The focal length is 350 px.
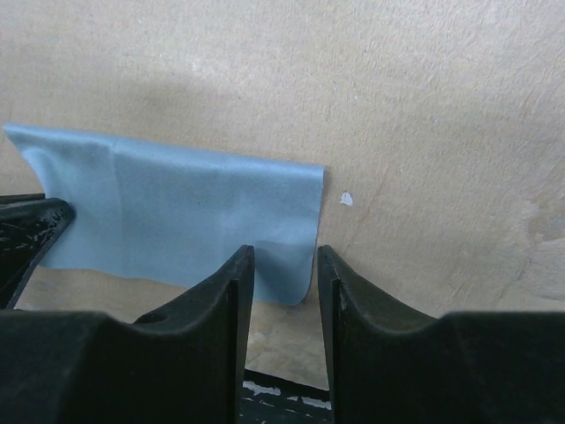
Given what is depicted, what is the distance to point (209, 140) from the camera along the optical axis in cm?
14.7

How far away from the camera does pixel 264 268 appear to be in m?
0.158

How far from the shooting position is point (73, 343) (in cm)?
3.3

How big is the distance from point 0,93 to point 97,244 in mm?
79

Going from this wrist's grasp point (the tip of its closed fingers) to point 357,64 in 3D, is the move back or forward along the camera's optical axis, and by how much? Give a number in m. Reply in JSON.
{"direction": "back", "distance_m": 0.019}

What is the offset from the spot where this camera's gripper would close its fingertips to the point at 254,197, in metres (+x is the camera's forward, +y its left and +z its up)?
(0.000, 0.013, 0.024)

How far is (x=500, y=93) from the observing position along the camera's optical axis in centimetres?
12.7

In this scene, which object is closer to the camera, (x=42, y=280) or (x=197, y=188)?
(x=197, y=188)

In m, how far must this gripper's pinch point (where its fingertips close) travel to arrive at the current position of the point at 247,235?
0.019

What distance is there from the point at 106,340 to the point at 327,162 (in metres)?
0.118

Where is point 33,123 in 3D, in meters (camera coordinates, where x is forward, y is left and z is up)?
(0.156, 0.116, 0.043)

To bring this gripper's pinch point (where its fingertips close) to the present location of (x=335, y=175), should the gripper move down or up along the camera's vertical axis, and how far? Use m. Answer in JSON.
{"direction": "up", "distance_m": 0.033}

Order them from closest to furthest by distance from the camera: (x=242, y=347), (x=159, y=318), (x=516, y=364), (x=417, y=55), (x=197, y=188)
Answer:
(x=516, y=364) → (x=159, y=318) → (x=242, y=347) → (x=417, y=55) → (x=197, y=188)

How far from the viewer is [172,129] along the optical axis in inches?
5.82

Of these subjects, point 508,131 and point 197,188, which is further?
point 197,188

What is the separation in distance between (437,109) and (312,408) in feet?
0.492

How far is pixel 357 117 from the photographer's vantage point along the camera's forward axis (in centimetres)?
13.6

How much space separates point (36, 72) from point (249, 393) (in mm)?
179

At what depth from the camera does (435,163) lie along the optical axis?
136 mm

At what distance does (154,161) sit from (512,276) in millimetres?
161

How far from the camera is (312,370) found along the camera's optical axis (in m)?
0.171

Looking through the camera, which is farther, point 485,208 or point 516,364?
point 485,208

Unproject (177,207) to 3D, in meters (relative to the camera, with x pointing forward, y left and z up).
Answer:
(0.156, 0.050, 0.004)

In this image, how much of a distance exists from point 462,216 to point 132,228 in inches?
5.75

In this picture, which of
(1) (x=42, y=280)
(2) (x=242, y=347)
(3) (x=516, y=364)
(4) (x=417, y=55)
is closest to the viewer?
(3) (x=516, y=364)

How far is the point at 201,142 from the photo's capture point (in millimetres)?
148

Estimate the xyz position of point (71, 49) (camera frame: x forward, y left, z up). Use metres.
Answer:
(0.145, 0.092, 0.070)
